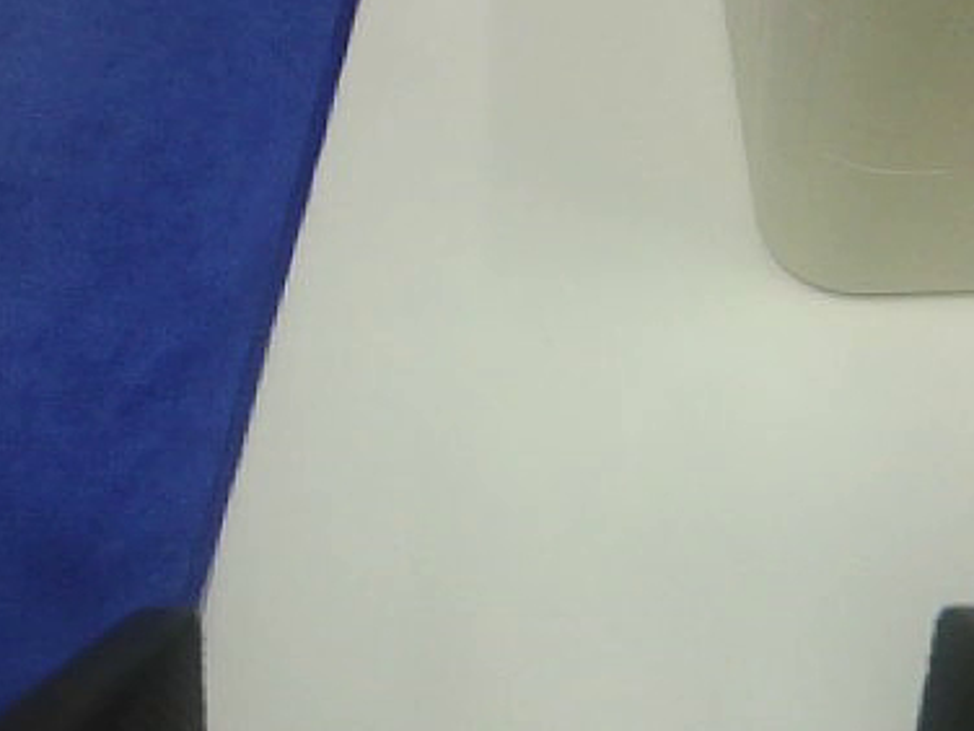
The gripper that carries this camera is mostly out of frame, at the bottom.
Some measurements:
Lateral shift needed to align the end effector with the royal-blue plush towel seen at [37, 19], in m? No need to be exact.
Around 0.19 m left.

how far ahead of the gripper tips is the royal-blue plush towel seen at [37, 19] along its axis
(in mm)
Approx. 404 mm.

